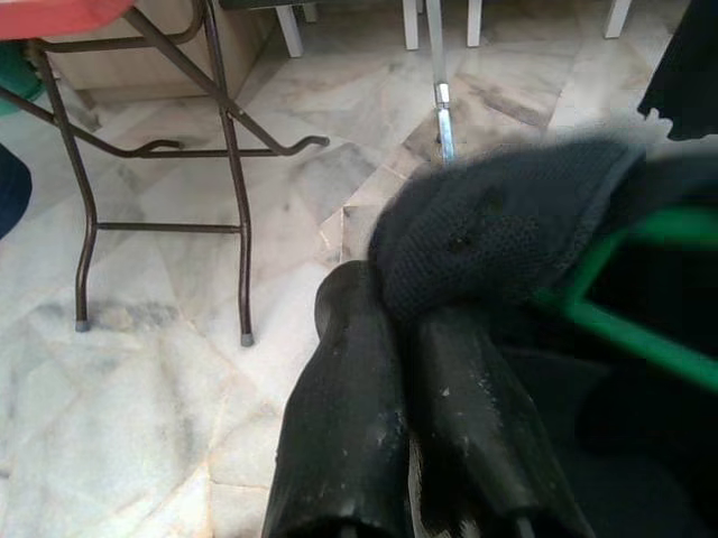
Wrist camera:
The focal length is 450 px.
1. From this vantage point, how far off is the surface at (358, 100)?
Relative to the camera, the surface at (358, 100) sits at a depth of 1210 mm.
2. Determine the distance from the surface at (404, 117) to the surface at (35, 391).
The actual distance between the surface at (404, 117) and the surface at (35, 391) is close to 1022 mm.
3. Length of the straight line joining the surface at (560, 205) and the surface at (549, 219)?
Measured point to point, the surface at (560, 205) and the surface at (549, 219) are 4 mm apart.
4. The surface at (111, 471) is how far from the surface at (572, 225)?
The actual distance between the surface at (572, 225) and the surface at (111, 471) is close to 906 mm.
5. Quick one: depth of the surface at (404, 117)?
The surface at (404, 117) is at a depth of 1145 mm.
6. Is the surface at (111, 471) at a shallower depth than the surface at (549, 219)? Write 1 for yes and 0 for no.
0
